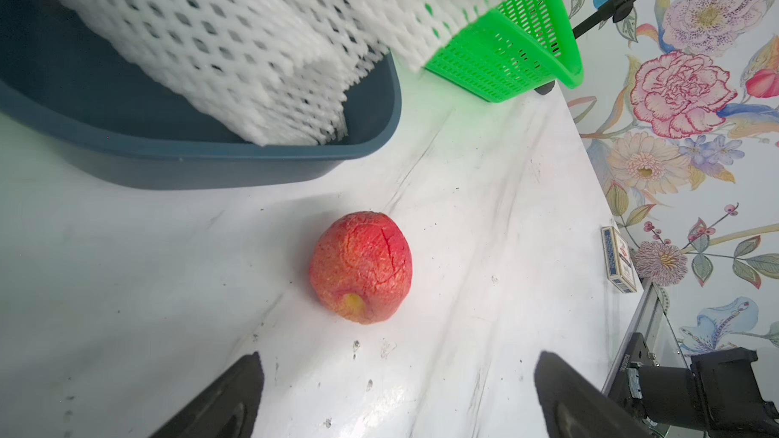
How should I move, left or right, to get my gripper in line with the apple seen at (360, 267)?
Pretty sure it's left.
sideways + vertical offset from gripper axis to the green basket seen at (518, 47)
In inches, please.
It's 4.1 in to the right and 3.6 in up in the gripper's frame.
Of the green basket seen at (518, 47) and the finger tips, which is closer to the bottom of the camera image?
The finger tips are closer to the bottom edge than the green basket seen at (518, 47).
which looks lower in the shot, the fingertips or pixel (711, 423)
In the shot, pixel (711, 423) appears lower than the fingertips.
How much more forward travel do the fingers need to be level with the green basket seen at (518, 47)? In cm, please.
Close to 22.5 cm.
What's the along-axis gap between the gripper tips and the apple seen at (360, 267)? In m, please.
0.042 m forward.
